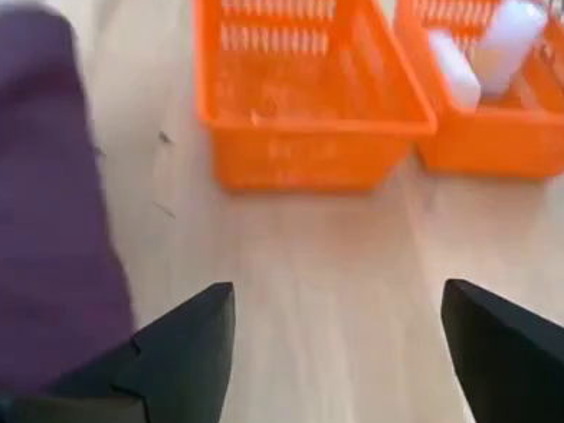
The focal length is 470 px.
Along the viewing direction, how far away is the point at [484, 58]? 12.6 in
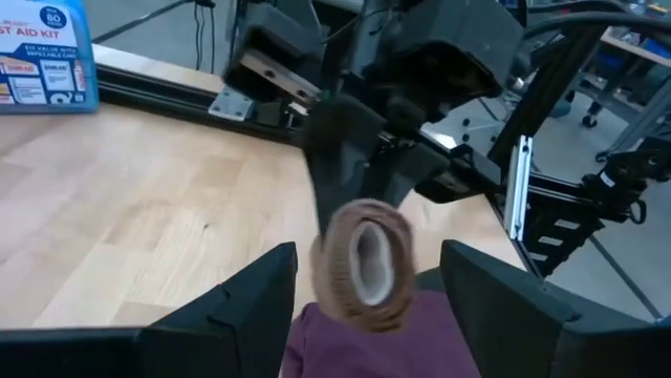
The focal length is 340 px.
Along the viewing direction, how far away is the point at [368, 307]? 4.2 in
